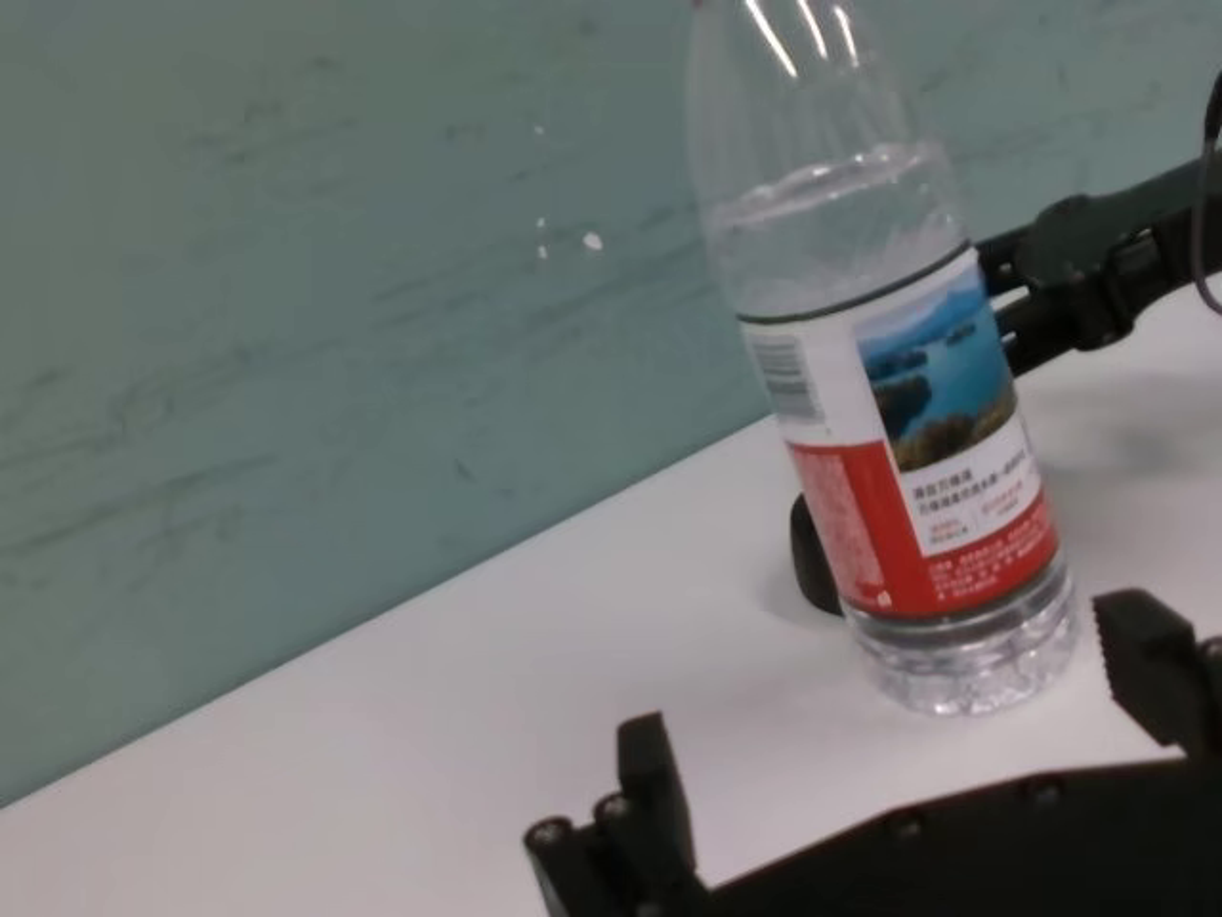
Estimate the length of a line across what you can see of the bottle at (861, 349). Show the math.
Physical size: about 5.8 cm
Opposite edges: (765, 379), (991, 311)
Size in the image = sqrt((991 - 765)^2 + (379 - 311)^2) = 236 px
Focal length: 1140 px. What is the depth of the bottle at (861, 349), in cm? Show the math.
Depth = focal length * physical size / size in the image = 1140 * 5.8 / 236 = 28.0 cm
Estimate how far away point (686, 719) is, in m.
0.37
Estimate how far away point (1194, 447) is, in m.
0.42
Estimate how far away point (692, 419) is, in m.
0.60
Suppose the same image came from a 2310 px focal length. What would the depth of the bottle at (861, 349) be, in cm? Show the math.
Depth = focal length * physical size / size in the image = 2310 * 5.8 / 236 = 56.8 cm
